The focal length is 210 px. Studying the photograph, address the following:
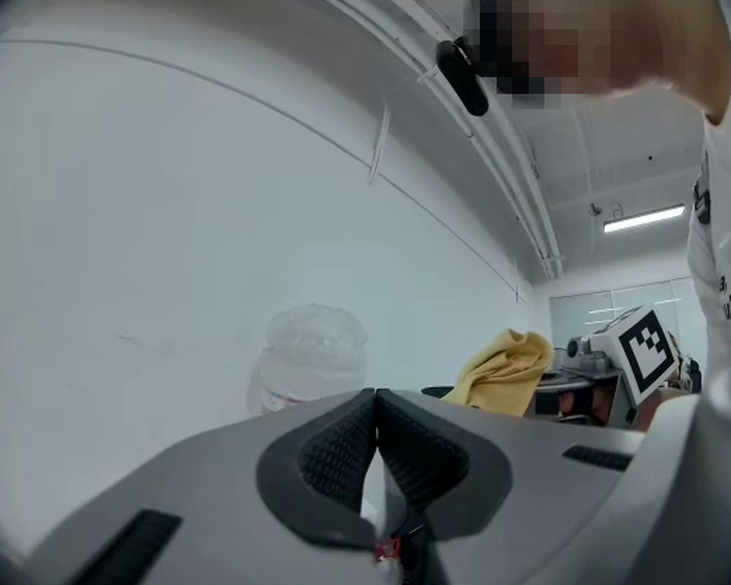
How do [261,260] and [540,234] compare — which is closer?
[261,260]

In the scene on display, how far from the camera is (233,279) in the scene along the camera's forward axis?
556 mm

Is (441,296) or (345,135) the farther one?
(441,296)

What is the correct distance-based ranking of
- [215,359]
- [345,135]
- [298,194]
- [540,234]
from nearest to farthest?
1. [215,359]
2. [298,194]
3. [345,135]
4. [540,234]

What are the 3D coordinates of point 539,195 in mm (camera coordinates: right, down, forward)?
(1616, -894, 1507)

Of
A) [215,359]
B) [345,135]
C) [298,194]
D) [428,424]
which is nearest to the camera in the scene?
[428,424]

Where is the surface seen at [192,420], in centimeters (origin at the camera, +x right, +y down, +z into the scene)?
(-45.7, 34.1, 42.3)

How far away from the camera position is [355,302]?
0.81 m

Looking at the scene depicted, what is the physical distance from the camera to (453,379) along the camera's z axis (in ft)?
3.95

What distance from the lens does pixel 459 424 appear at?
0.07m

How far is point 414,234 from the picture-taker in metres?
1.11

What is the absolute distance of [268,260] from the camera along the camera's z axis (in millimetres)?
626

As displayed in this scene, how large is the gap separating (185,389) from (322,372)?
0.39 m

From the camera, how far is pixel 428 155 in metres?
1.36

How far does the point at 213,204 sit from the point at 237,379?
516mm

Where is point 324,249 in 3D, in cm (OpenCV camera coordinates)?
(-15.0, -15.9, 75.7)

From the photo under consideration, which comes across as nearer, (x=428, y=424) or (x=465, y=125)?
(x=428, y=424)

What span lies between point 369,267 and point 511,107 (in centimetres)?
244.8

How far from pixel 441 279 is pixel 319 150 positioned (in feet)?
3.13

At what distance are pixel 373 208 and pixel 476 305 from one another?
44.08 inches

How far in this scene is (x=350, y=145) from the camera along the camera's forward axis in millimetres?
875

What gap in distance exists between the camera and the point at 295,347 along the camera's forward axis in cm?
42.8

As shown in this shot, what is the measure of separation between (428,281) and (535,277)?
3623mm
